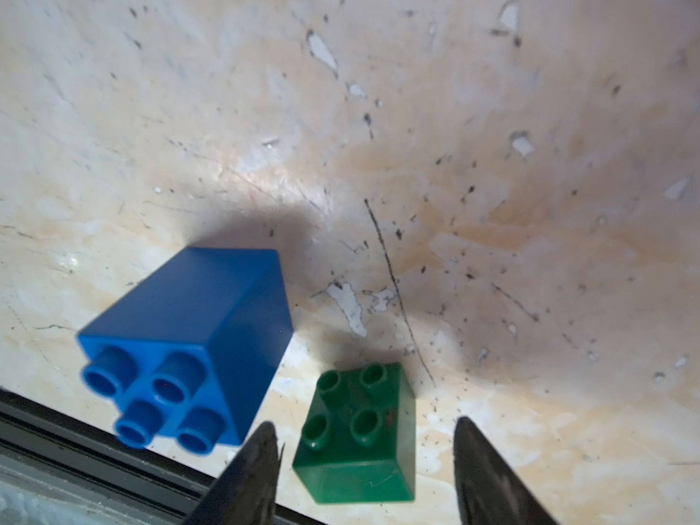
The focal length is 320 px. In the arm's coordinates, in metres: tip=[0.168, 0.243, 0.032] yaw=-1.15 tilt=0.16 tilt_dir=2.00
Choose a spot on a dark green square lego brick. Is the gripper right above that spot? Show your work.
Dark green square lego brick: at (353, 464)
Where the gripper would land: (366, 439)
Error right in the picture: about -0.002 m
Error up in the picture: about 0.002 m
Picture right, in the arm's axes = (cos(yaw), sin(yaw)) = (cos(-1.15), sin(-1.15)) = (0.408, -0.913)
Picture up, in the arm's axes = (-sin(yaw), cos(yaw)) = (0.913, 0.408)
Move = error right * picture right + error up * picture up = -0.002 * (0.408, -0.913) + 0.002 * (0.913, 0.408) = (0.001, 0.003) m
Target = tip + move = (0.168, 0.243) + (0.001, 0.003) = (0.169, 0.246) m
Length of the move = sqrt(0.001^2 + 0.003^2) = 0.003 m
Lined up (within 0.02 m)? 0.003 < 0.02, so yes
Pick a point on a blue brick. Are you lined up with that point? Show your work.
Blue brick: at (183, 348)
Where the gripper would land: (366, 439)
Error right in the picture: about -0.035 m
Error up in the picture: about 0.043 m
Picture right, in the arm's axes = (cos(yaw), sin(yaw)) = (cos(-1.15), sin(-1.15)) = (0.408, -0.913)
Picture up, in the arm's axes = (-sin(yaw), cos(yaw)) = (0.913, 0.408)
Move = error right * picture right + error up * picture up = -0.035 * (0.408, -0.913) + 0.043 * (0.913, 0.408) = (0.025, 0.049) m
Target = tip + move = (0.168, 0.243) + (0.025, 0.049) = (0.193, 0.292) m
Length of the move = sqrt(0.025^2 + 0.049^2) = 0.055 m
Lined up (within 0.02 m)? 0.055 >= 0.02, so no
